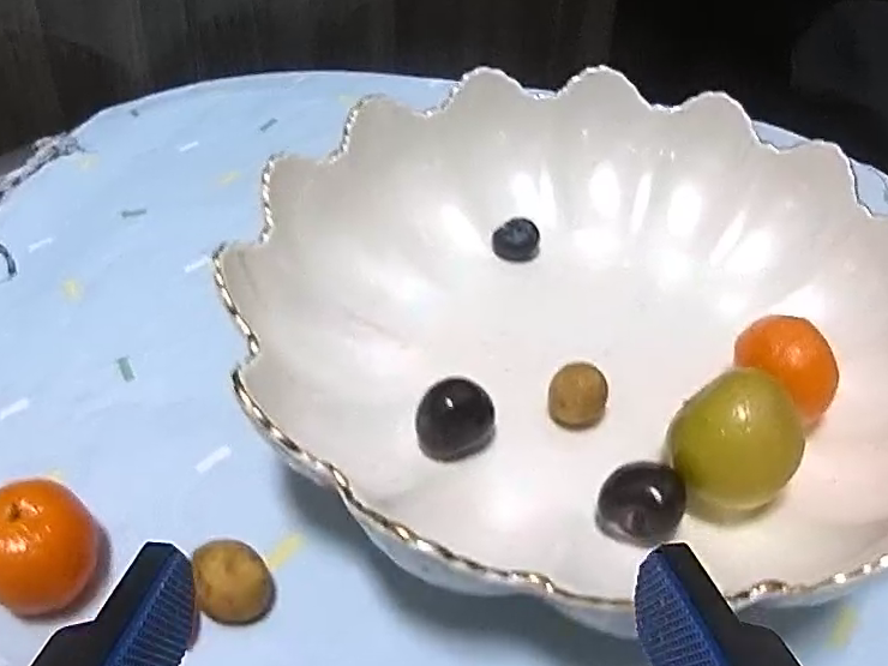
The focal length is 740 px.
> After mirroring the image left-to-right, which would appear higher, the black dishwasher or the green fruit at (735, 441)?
the black dishwasher
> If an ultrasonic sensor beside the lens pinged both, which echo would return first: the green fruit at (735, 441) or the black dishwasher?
the green fruit
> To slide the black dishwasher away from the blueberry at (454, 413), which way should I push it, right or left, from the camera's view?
right
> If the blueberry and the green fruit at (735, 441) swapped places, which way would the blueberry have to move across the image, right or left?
right
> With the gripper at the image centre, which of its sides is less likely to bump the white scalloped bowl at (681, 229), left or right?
left
